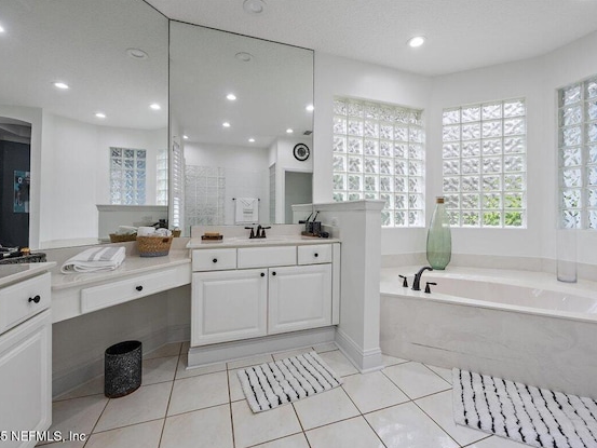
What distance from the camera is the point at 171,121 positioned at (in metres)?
2.18

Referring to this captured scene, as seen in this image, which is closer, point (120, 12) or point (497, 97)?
point (120, 12)

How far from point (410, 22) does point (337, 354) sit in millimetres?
2707

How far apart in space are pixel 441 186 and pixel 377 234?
163 cm

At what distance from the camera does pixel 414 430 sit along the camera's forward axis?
1.26m

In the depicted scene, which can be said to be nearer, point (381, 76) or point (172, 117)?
point (172, 117)

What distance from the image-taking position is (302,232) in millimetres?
2545

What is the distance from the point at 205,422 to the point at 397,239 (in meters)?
2.33

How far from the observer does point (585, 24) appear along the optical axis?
6.79 feet

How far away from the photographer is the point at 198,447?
3.97ft

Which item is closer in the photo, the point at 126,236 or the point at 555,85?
the point at 126,236

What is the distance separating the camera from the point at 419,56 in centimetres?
256

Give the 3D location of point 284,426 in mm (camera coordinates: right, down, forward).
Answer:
(-66, 1013, 1316)

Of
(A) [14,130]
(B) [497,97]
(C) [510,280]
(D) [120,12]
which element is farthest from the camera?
(B) [497,97]

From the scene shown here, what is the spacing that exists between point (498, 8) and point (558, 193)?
1.75 meters

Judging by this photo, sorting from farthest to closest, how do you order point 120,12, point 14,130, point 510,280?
point 510,280 → point 120,12 → point 14,130

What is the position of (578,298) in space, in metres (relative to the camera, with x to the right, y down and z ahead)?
(2.11, 0.56, 1.88)

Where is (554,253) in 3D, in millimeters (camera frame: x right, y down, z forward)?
(2477, 282, 2424)

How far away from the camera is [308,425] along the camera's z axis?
1.32 m

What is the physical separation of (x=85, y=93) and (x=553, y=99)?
12.8ft

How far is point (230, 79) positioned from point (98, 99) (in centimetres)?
102

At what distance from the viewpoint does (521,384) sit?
5.08ft

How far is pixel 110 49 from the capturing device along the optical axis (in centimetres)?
187
